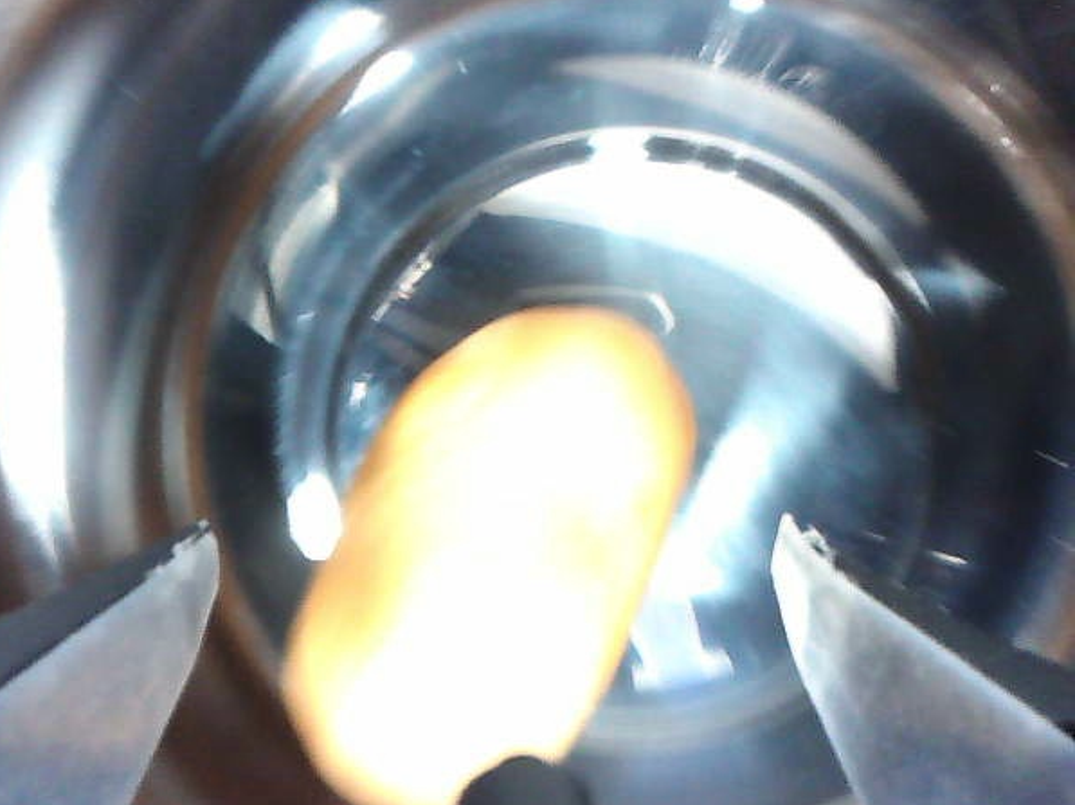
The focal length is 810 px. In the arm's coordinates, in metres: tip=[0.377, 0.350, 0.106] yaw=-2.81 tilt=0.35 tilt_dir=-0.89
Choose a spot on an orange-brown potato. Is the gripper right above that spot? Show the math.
Orange-brown potato: pixel (499, 537)
Going straight down, the gripper lands at: (512, 546)
Offset right in the picture ≈ 0.001 m
Offset up in the picture ≈ 0.005 m
Picture right, in the arm's axes = (cos(yaw), sin(yaw)) = (cos(-2.81), sin(-2.81)) = (-0.946, -0.326)
Picture up, in the arm's axes = (-sin(yaw), cos(yaw)) = (0.326, -0.946)
Move = offset right × picture right + offset up × picture up = 0.001 × (-0.946, -0.326) + 0.005 × (0.326, -0.946) = (0.001, -0.005) m
Target = tip + move = (0.377, 0.350) + (0.001, -0.005) = (0.378, 0.345) m
Length of the move = √(0.001² + (-0.005)²) = 0.005 m
Lined up (within 0.02 m)? 0.005 < 0.02, so yes
